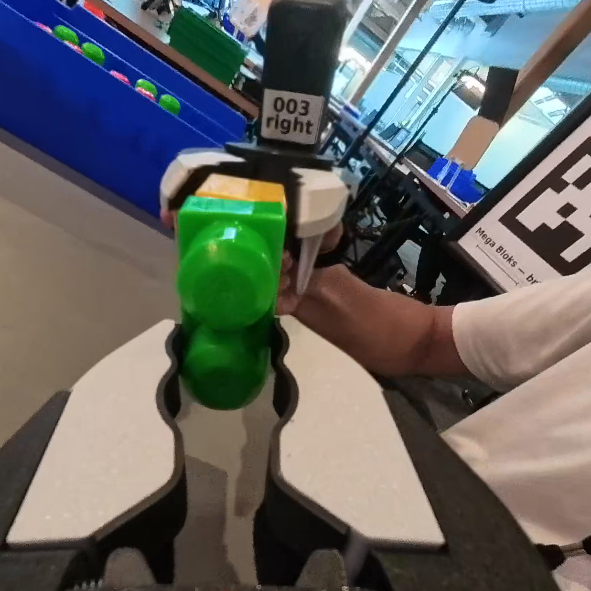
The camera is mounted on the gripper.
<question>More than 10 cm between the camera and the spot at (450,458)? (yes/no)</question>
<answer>No.</answer>
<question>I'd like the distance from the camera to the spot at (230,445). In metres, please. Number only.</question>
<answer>0.24</answer>
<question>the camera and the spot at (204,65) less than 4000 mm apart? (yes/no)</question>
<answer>Yes.</answer>
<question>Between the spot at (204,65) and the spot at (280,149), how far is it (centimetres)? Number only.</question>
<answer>158</answer>
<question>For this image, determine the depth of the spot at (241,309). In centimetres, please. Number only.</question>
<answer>10</answer>
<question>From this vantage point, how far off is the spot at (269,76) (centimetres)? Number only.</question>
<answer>27</answer>
